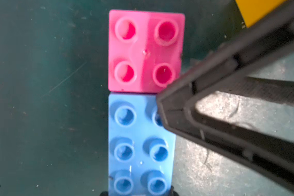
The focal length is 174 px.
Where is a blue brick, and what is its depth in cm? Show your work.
Location: (140, 152)
Opposite edges: (108, 158), (173, 158)
Size in the image = 173 - 108 = 65 px
True size ~ 3.2 cm
Distance from the camera = focal length * true size / size in the image = 174 * 3.2 / 65 = 8.6 cm
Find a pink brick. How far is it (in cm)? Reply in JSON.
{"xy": [146, 50], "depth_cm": 8.0}
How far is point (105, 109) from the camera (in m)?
0.13
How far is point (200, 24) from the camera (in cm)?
12.1
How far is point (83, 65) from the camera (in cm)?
12.5
